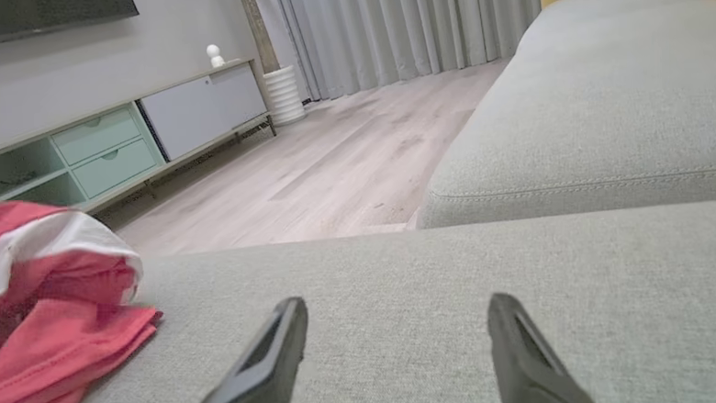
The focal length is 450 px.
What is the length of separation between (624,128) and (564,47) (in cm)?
52.1

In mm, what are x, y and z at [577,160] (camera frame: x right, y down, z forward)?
(229, -43, 468)

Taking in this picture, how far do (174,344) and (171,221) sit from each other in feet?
6.02

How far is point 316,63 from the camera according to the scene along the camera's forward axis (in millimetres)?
3934

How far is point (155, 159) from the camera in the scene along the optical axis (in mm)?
2314

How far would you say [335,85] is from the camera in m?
3.94

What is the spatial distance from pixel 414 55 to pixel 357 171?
203.8cm

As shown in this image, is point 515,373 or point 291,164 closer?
point 515,373

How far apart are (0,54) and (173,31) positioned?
100.5 cm

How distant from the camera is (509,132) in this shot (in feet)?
1.87

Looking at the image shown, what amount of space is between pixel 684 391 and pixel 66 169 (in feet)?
7.34

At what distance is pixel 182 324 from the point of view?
31.5cm

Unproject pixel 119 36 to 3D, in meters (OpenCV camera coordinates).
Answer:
(-1.255, -0.861, 2.630)

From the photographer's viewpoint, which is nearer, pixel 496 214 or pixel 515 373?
pixel 515 373

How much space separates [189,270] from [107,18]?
2.53 metres

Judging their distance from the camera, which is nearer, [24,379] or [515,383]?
[515,383]

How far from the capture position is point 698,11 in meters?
0.96

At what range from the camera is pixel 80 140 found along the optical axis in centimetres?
201.8

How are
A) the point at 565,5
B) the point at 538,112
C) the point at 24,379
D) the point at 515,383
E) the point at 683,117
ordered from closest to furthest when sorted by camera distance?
the point at 515,383, the point at 24,379, the point at 683,117, the point at 538,112, the point at 565,5

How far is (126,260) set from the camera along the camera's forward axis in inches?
13.16

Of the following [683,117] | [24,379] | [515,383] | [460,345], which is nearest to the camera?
[515,383]

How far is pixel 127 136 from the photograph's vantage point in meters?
2.20

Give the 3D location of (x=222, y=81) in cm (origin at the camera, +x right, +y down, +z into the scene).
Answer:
(-75.7, -66.4, 274.8)
